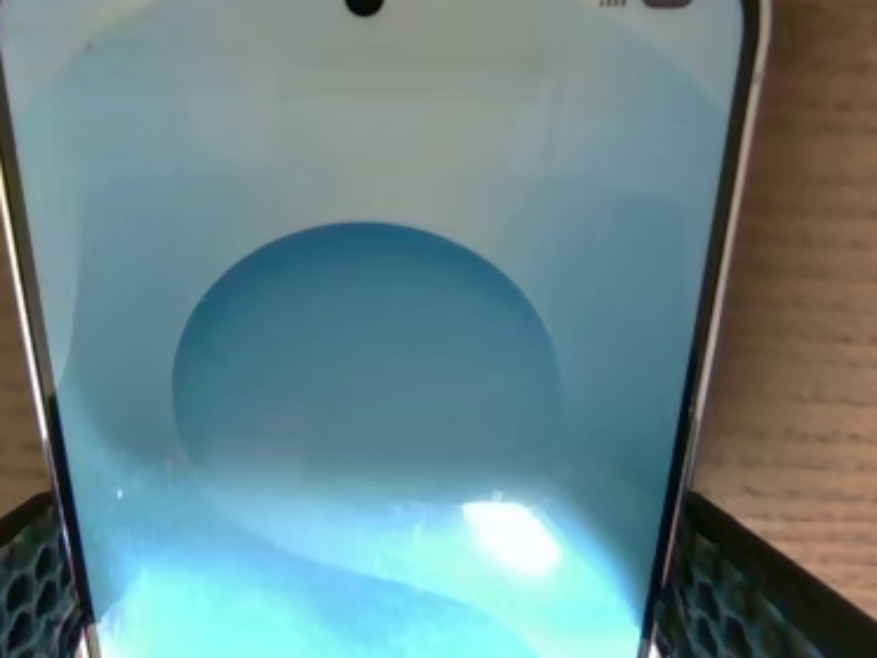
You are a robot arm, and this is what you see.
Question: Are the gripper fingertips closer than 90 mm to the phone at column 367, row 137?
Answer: yes

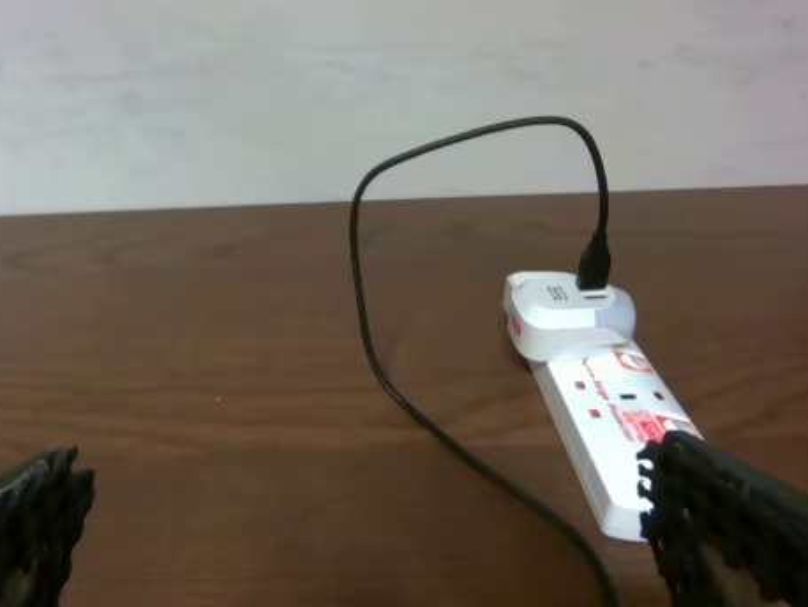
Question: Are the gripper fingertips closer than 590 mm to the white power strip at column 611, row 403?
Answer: yes

